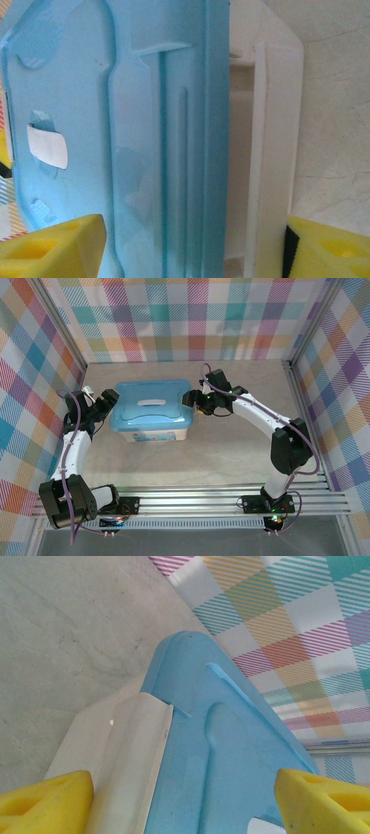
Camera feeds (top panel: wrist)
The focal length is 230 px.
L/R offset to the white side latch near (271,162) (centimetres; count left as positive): -3
